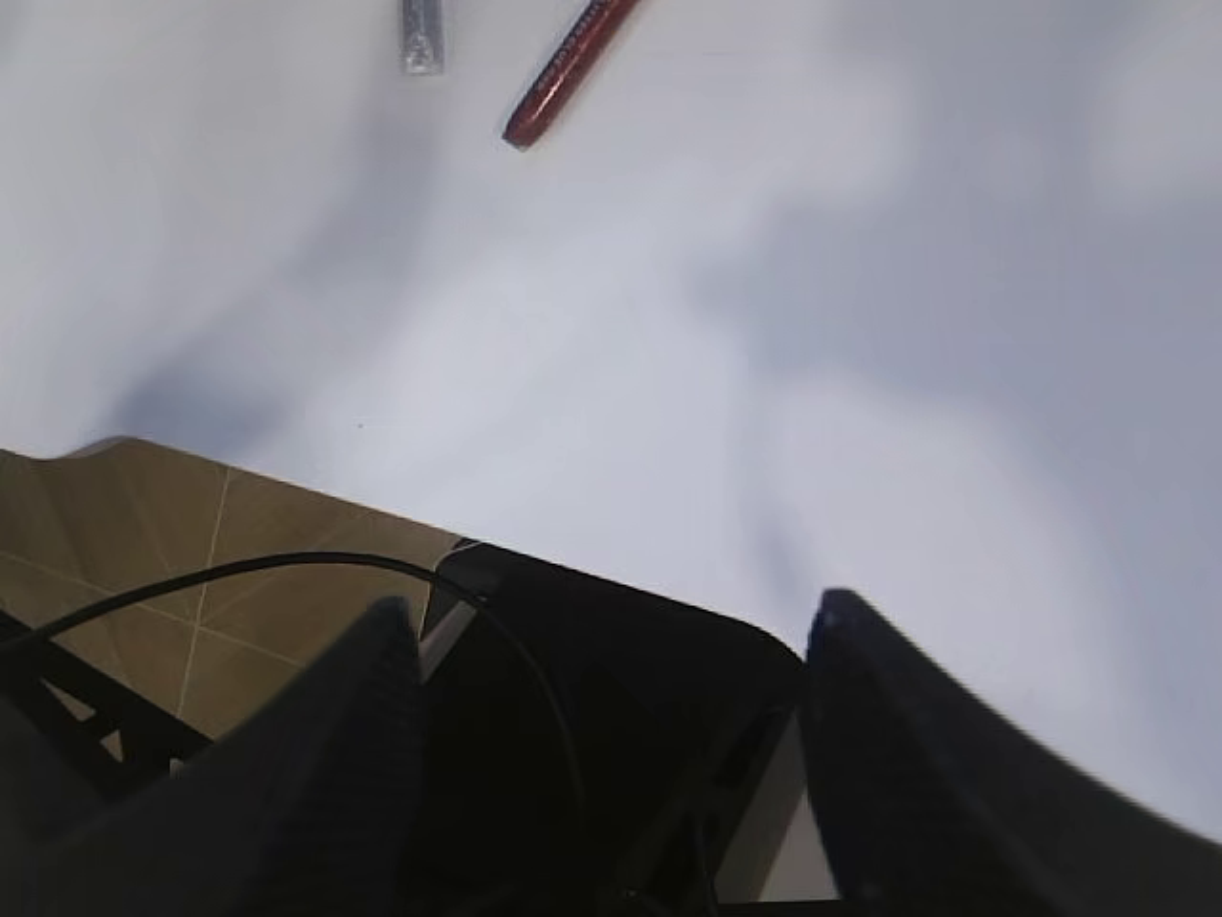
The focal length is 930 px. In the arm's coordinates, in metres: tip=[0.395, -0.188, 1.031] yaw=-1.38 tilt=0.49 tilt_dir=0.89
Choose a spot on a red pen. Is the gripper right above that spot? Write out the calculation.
Red pen: at (583, 46)
Going straight down, the gripper lands at: (801, 450)
Gap right in the image ≈ -0.087 m
Gap up in the image ≈ 0.157 m
Image right, in the arm's axes = (cos(yaw), sin(yaw)) = (cos(-1.38), sin(-1.38)) = (0.190, -0.982)
Image up, in the arm's axes = (-sin(yaw), cos(yaw)) = (0.982, 0.190)
Move = gap right × image right + gap up × image up = -0.087 × (0.190, -0.982) + 0.157 × (0.982, 0.190) = (0.138, 0.115) m
Target = tip + move = (0.395, -0.188) + (0.138, 0.115) = (0.533, -0.073) m
Distance to move = √(0.138² + 0.115²) = 0.180 m
Lined up (within 0.02 m)? 0.180 ≥ 0.02, so no
